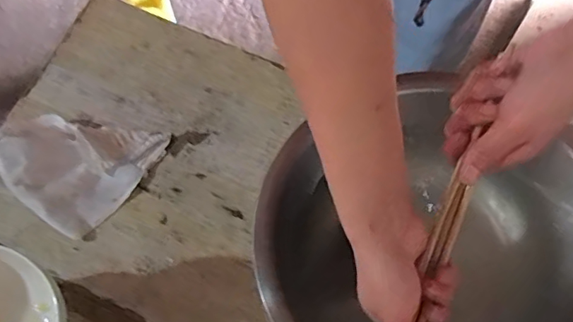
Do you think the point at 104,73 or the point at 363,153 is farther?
the point at 104,73

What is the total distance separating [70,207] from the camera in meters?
0.546

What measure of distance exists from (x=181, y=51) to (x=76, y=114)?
0.148m

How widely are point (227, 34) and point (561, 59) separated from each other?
1042mm

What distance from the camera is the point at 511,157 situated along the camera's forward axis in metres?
0.387

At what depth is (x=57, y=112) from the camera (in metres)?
0.613

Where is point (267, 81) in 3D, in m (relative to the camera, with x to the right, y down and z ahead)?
(-0.023, -0.095, 0.630)

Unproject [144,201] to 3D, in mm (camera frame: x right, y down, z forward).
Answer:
(-159, 46, 573)

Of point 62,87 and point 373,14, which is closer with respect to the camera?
point 373,14

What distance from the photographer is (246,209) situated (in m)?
0.574

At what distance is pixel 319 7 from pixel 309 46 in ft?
0.079

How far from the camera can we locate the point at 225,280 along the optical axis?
53.8 centimetres

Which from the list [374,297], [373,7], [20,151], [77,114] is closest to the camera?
[373,7]

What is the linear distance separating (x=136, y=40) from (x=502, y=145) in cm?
47.5

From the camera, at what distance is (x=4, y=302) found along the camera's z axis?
45.9 centimetres

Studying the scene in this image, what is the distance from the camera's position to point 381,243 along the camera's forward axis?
14.51 inches

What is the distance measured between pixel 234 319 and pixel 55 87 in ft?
1.175

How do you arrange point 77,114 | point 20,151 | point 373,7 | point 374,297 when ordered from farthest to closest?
point 77,114
point 20,151
point 374,297
point 373,7

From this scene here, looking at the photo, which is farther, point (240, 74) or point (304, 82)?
point (240, 74)

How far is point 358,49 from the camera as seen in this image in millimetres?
336

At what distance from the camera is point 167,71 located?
2.082 feet

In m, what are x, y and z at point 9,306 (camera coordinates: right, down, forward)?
(-0.253, 0.133, 0.459)

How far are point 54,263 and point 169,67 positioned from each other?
0.872ft
